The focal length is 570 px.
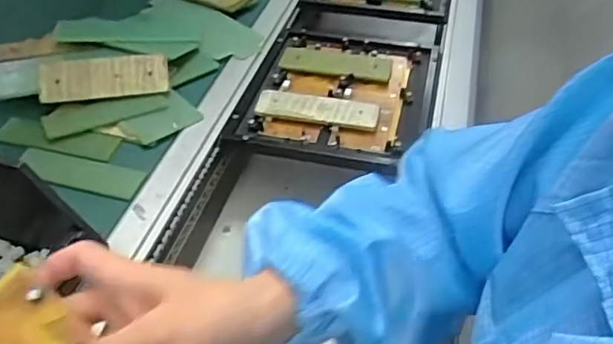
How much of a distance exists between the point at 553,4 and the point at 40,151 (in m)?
1.034

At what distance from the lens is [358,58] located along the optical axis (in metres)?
0.757

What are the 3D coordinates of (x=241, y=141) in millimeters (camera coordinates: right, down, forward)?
(-73, -35, 646)

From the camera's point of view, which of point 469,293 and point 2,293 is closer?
point 2,293

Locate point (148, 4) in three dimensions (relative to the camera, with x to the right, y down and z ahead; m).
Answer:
(-0.240, -0.255, 0.870)

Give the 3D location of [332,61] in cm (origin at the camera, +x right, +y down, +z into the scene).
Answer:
(3.5, -14.6, 75.6)

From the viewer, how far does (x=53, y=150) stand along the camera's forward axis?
62.8cm

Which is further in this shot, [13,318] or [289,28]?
[289,28]

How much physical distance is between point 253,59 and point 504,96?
72.1 cm

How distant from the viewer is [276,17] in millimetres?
838

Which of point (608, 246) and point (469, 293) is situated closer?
point (608, 246)

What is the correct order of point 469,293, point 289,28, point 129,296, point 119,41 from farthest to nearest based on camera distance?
point 289,28, point 119,41, point 469,293, point 129,296

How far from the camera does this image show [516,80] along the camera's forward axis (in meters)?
1.266

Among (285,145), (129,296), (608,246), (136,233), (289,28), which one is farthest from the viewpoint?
(289,28)

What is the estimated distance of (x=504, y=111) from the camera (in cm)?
130.1

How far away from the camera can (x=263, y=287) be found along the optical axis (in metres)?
0.337

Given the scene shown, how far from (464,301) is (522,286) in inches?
3.21

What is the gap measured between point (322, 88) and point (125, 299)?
1.516 ft

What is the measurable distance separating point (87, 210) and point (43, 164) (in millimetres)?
73

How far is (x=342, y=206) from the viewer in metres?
0.386

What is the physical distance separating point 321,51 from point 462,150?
410 mm

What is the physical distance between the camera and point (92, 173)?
2.000 feet

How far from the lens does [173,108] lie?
26.66 inches
